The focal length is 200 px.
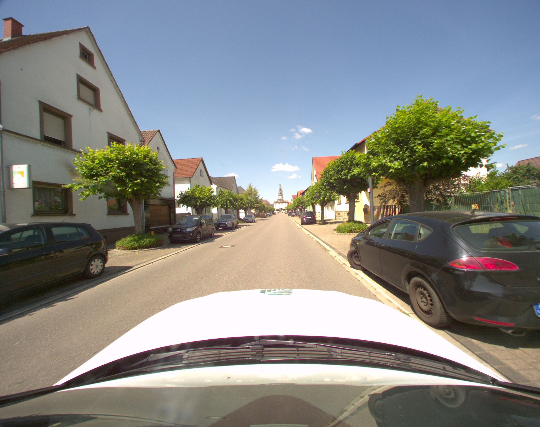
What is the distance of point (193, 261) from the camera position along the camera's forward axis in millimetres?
6743

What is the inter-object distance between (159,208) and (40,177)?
349 inches

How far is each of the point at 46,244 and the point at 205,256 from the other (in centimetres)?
415

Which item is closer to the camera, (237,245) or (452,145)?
(452,145)

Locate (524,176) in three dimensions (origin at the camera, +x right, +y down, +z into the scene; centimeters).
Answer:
(4118, -586, 3320)

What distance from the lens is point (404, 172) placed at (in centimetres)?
543

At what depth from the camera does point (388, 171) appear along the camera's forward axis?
5267 millimetres

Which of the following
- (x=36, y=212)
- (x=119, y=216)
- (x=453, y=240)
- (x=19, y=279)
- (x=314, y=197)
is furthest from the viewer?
(x=314, y=197)

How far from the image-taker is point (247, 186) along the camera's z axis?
4614 cm

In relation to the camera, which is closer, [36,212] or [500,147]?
[500,147]

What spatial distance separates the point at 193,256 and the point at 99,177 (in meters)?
5.66

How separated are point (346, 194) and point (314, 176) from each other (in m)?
33.0

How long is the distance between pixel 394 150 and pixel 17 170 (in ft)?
43.7

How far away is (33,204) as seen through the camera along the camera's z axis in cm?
849

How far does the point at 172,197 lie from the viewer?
63.7ft

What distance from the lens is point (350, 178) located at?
1207cm

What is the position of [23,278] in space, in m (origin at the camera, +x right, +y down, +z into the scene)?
(-4.76, 1.24, 3.85)

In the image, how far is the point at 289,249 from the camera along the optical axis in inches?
327

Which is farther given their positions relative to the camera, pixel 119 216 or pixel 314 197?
pixel 314 197

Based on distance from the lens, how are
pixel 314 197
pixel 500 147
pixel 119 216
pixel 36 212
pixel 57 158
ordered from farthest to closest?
pixel 314 197
pixel 119 216
pixel 57 158
pixel 36 212
pixel 500 147

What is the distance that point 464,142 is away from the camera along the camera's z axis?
5.29 metres

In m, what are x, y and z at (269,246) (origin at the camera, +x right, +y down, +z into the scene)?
(-0.18, 1.52, 9.25)

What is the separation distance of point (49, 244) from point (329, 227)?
16669mm
